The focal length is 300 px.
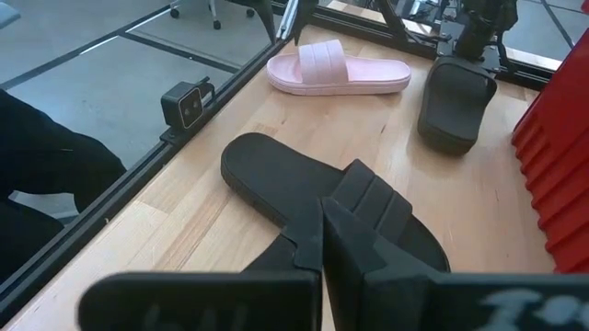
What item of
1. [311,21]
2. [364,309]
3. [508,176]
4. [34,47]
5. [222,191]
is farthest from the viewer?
[34,47]

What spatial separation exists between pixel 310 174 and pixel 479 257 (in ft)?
0.668

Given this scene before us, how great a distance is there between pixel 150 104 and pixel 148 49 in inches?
26.12

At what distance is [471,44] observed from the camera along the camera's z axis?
591 mm

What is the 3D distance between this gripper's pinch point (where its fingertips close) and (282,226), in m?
0.201

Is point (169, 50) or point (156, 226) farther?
point (169, 50)

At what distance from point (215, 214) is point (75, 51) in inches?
93.77

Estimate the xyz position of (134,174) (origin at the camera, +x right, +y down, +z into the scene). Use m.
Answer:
(-0.183, 0.011, 0.341)

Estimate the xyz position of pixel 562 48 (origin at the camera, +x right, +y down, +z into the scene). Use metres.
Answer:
(2.739, -1.190, 3.017)

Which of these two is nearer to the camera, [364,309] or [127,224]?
[364,309]

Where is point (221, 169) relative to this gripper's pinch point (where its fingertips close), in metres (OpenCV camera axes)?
(-0.092, -0.013, 0.225)

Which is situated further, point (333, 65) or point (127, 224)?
point (333, 65)

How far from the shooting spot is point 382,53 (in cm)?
61.9

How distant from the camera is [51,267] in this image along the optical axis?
260 mm

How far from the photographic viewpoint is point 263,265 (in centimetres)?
6.0

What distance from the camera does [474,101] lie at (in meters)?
0.465

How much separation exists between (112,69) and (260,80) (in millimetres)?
1886

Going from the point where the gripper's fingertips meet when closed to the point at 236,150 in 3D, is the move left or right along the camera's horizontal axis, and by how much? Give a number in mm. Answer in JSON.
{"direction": "left", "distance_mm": 76}

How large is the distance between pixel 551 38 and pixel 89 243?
4.381m

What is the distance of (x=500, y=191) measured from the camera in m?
0.389

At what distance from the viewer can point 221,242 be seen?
0.300 metres

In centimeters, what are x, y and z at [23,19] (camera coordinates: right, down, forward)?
(-204.3, -109.8, 223.9)

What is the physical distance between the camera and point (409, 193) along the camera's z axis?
371 mm

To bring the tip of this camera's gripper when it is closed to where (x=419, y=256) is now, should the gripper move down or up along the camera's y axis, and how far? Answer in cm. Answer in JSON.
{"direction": "down", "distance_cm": 6.7}

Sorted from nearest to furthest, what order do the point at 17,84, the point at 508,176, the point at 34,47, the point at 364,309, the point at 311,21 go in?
1. the point at 364,309
2. the point at 508,176
3. the point at 311,21
4. the point at 17,84
5. the point at 34,47

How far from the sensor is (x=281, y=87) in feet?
1.573

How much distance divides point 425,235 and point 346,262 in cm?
25.9
